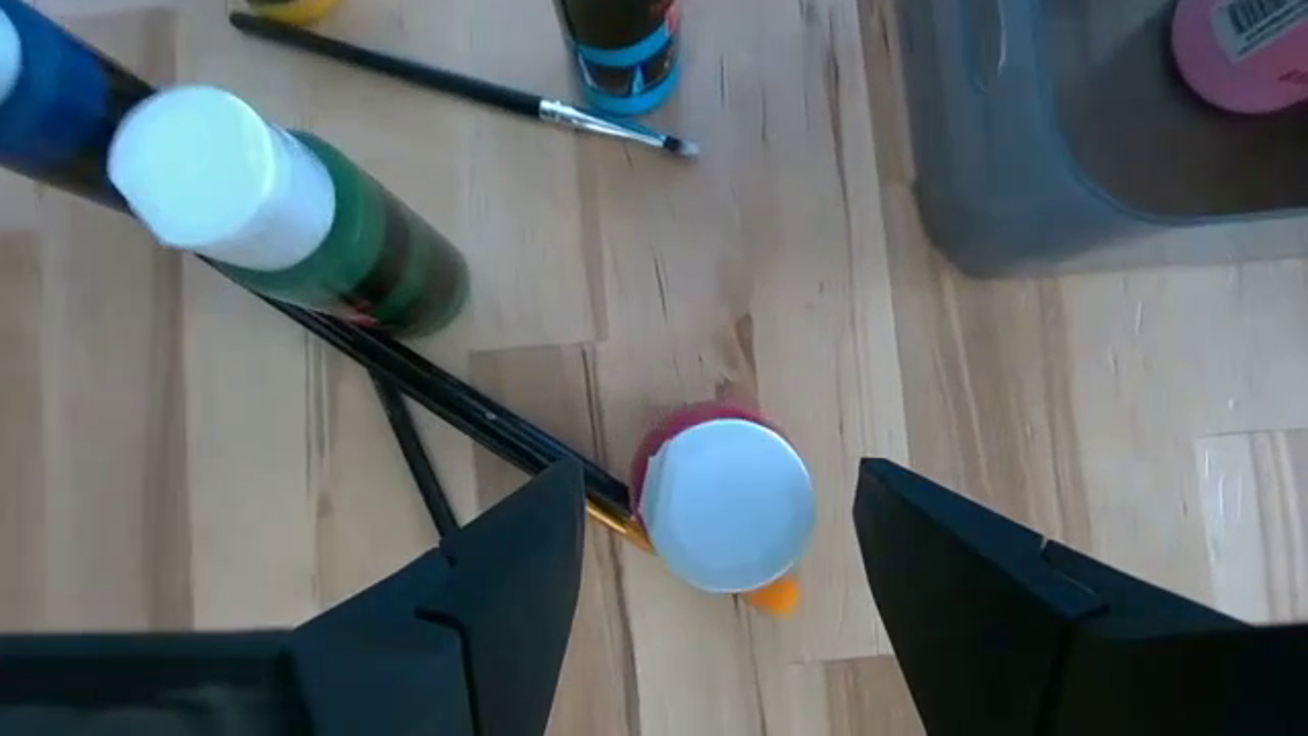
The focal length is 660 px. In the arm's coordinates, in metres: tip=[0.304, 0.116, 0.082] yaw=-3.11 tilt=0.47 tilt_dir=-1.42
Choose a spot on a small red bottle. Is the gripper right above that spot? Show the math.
Small red bottle: pixel (720, 497)
Where the gripper would land: (731, 479)
Error right in the image ≈ -0.002 m
Error up in the image ≈ -0.003 m
Image right, in the arm's axes = (cos(yaw), sin(yaw)) = (cos(-3.11), sin(-3.11)) = (-1.000, -0.032)
Image up, in the arm's axes = (-sin(yaw), cos(yaw)) = (0.032, -1.000)
Move = error right × image right + error up × image up = -0.002 × (-1.000, -0.032) + (-0.003) × (0.032, -1.000) = (0.002, 0.003) m
New position = tip + move = (0.304, 0.116) + (0.002, 0.003) = (0.306, 0.119) m
Distance to move = √(0.002² + 0.003²) = 0.004 m
Lined up (within 0.02 m)? 0.004 < 0.02, so yes
